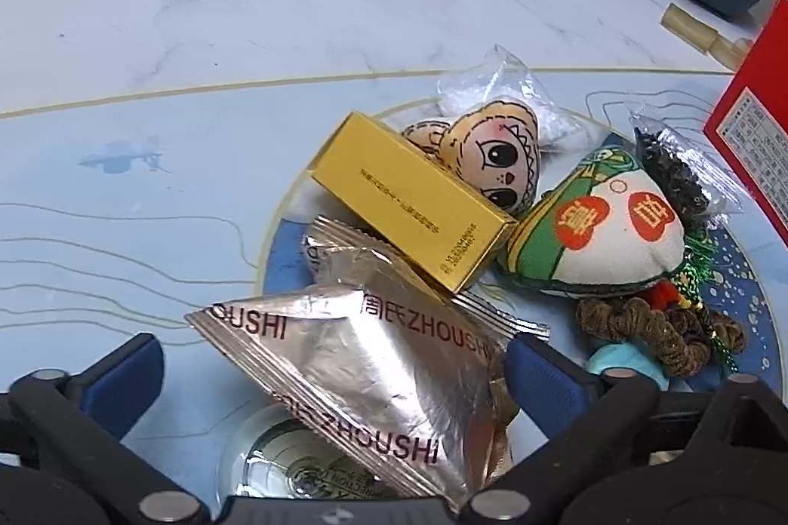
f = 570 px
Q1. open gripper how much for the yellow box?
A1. Around 31 millimetres across.

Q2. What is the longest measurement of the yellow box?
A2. I'd put the yellow box at 72 millimetres.

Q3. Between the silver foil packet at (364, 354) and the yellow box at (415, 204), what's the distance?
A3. It's about 74 millimetres.

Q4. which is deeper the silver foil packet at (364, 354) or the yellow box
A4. It's the yellow box.

